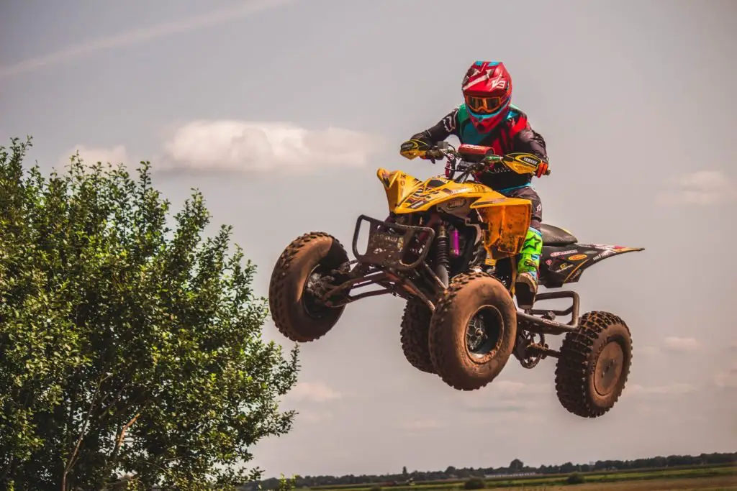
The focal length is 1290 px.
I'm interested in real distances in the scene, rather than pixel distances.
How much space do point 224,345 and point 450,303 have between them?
85.9 ft

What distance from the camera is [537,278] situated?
19078mm

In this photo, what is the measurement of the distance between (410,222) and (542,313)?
128 inches

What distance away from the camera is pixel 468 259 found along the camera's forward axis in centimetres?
1820

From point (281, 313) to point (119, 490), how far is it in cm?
2425

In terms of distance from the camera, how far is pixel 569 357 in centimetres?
1992

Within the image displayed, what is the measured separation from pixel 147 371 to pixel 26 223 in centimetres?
748

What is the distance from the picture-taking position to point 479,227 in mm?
18266

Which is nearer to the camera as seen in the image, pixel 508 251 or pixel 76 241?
pixel 508 251

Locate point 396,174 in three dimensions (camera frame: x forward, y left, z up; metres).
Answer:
(18.12, -0.39, 1.00)

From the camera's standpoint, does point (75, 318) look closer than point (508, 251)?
No

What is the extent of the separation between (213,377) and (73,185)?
9159mm

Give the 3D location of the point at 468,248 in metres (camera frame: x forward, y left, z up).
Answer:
(18.25, -1.41, -0.04)

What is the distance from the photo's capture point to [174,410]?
40500 millimetres

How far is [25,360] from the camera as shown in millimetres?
37250

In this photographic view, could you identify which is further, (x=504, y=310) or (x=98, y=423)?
(x=98, y=423)

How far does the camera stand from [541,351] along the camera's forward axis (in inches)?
777

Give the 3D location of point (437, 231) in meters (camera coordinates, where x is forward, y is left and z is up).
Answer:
(17.67, -0.95, 0.19)

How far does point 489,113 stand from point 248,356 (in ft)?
82.7

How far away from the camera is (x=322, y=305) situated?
18.4 metres

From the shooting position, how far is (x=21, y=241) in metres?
40.3
